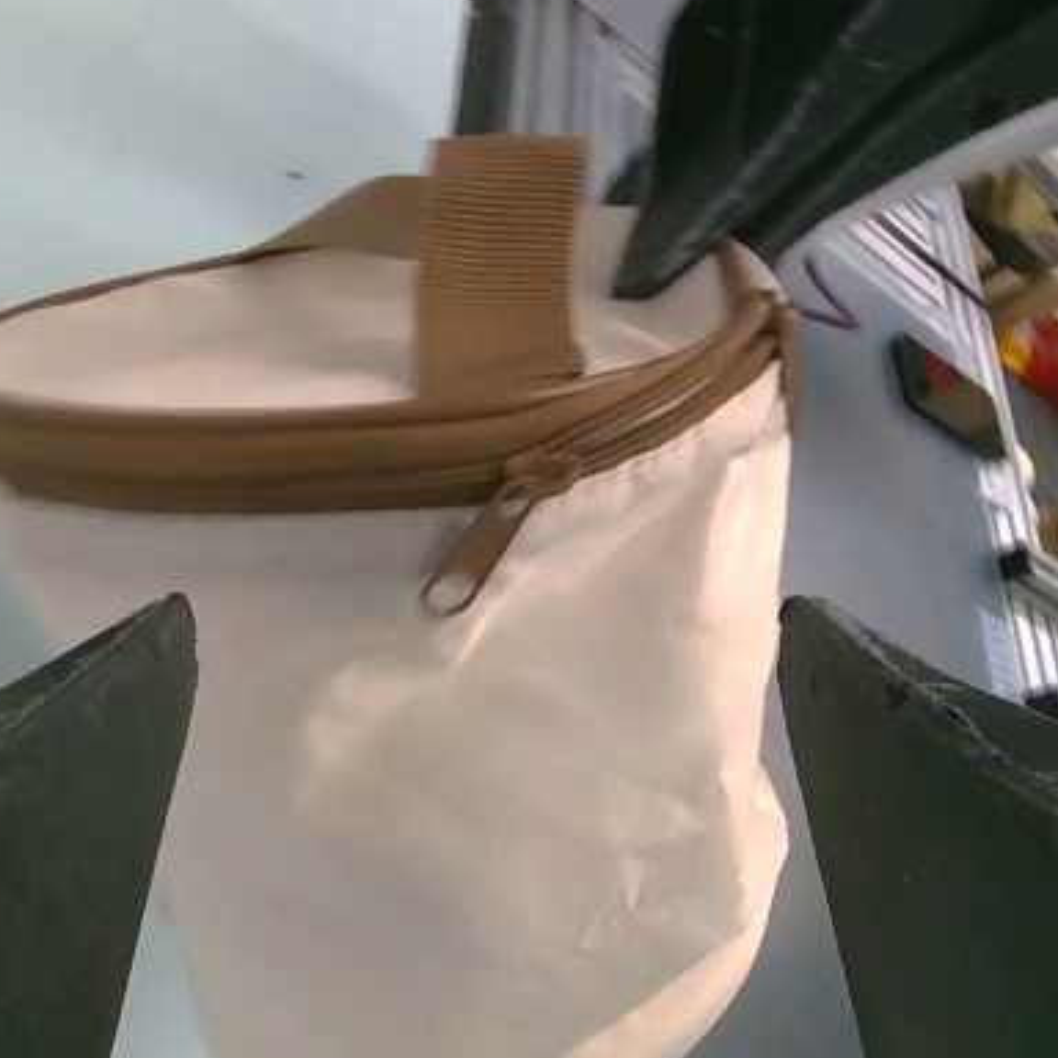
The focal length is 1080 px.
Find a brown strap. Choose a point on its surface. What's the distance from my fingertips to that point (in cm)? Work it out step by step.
Where the fingertips would meet: at (481, 621), depth ≈ 14.9 cm
Brown strap: at (505, 194), depth ≈ 17.3 cm
Forward = object depth - fingertip depth = 17.3 - 14.9 = 2.4 cm
Right of the fingertips ≈ 0.4 cm
Down from the fingertips ≈ -6.6 cm
Straight-line distance = √(forward² + right² + down²) = √(2.4² + 0.4² + (-6.6)²) = 7.0 cm
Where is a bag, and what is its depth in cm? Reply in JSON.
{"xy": [458, 497], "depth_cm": 16.4}
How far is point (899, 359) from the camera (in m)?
0.87
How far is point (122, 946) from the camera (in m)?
0.12
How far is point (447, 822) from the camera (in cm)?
19.0
